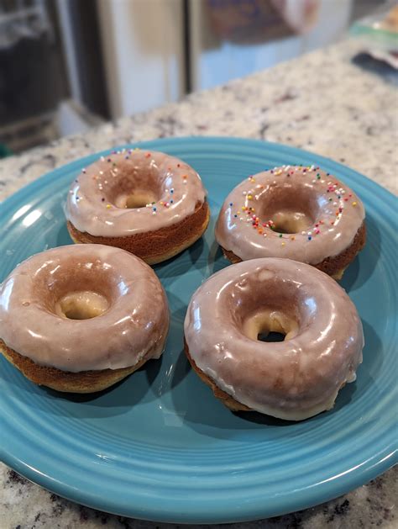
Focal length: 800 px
Prompt: What does the glazed donut at (273, 363) measure across? Reply in plain English.
Response: It's about 82 mm across.

Prompt: Range to the glazed donut at (273, 363)? Reply in plain English.
Response: Looks like 353 mm.

